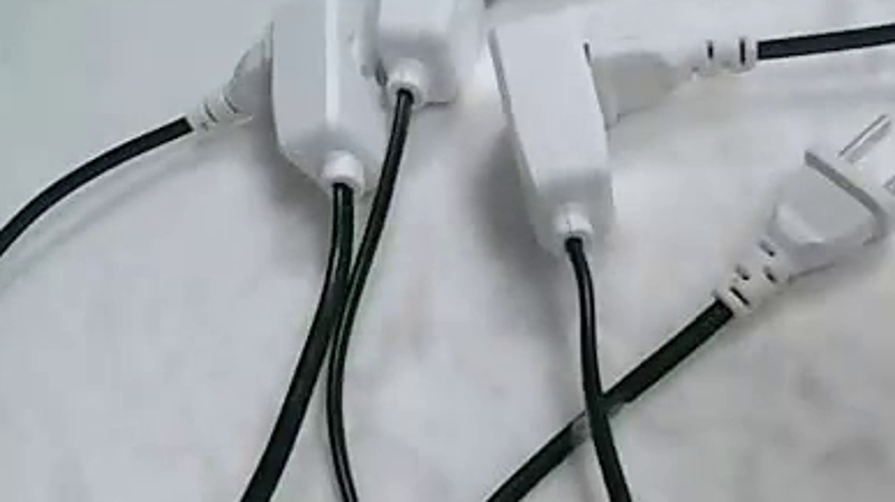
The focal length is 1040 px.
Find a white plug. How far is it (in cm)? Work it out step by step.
Position in the image: (551, 107)
Opposite edges: (512, 143), (601, 121)
Apparent span = √((601 − 512)² + (143 − 121)²) = 92 px
Real span ≈ 2.0 cm
Distance = focal length × real span ÷ apparent span = 1040 × 2.0 ÷ 92 = 22.6 cm
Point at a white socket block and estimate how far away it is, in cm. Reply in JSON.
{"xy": [428, 17], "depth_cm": 24.9}
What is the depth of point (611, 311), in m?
0.234
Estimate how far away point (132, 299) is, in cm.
28.1
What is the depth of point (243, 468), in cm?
24.9
